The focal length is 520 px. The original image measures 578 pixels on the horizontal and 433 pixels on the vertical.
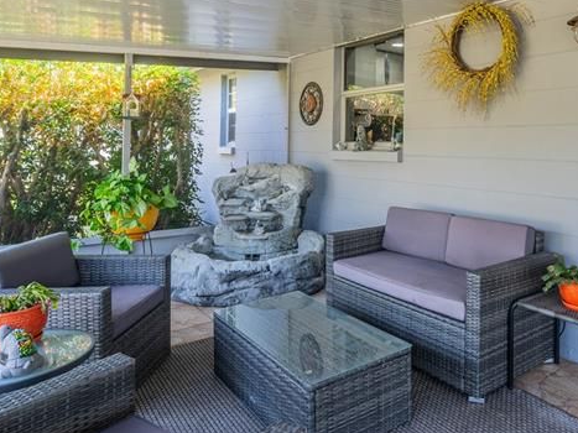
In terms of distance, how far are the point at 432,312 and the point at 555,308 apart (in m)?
0.70

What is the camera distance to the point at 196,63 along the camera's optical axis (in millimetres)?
6136

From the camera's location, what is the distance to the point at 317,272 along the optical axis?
16.5 feet

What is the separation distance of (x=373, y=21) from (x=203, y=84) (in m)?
3.93

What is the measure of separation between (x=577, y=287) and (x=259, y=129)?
496cm

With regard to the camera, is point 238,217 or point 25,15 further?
point 238,217

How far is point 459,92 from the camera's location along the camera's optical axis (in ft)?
12.4

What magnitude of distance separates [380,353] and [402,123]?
8.28 ft

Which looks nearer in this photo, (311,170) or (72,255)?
(72,255)

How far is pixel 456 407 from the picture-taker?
2.79m

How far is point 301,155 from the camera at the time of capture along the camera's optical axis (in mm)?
6125

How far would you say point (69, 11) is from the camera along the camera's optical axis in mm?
4207

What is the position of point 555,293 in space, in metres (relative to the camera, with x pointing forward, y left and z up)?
(2.85, -1.55, -0.45)

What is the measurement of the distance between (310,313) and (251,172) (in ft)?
9.23

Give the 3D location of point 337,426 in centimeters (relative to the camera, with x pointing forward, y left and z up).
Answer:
(245, -25, -91)

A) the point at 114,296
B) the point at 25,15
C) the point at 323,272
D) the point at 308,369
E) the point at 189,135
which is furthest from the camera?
the point at 189,135

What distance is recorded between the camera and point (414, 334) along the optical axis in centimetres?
320

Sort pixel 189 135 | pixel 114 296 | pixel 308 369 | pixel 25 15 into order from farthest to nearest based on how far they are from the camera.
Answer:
pixel 189 135
pixel 25 15
pixel 114 296
pixel 308 369

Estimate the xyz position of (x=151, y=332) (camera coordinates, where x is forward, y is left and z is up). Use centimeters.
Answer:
(351, 78, -66)

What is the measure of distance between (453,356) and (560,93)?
1780 mm

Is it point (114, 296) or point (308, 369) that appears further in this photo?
point (114, 296)

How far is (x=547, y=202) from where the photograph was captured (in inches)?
126

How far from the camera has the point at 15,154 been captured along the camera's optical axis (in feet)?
18.7
